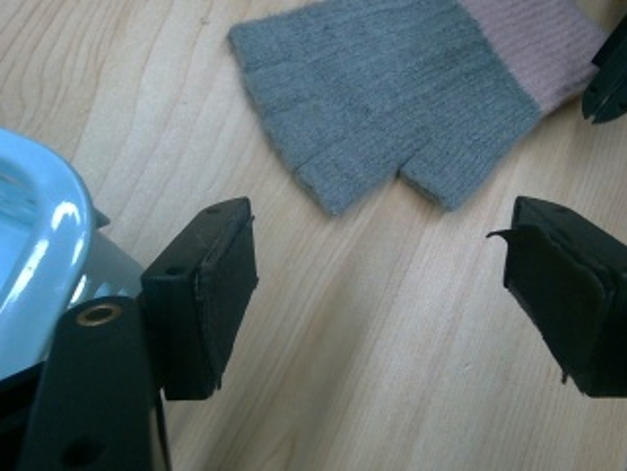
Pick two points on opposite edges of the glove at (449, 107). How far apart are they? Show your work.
True size ≈ 13.6 cm
Opposite edges: (253, 107), (557, 107)
Size in the image = 557 - 253 = 304 px
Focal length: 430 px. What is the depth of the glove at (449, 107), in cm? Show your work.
Depth = focal length · true size / size in the image = 430 · 13.6 / 304 = 19.2 cm
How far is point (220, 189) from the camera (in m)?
0.165
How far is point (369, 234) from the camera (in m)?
0.170
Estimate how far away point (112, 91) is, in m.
0.169
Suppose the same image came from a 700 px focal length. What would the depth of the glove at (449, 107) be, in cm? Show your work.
Depth = focal length · true size / size in the image = 700 · 13.6 / 304 = 31.3 cm
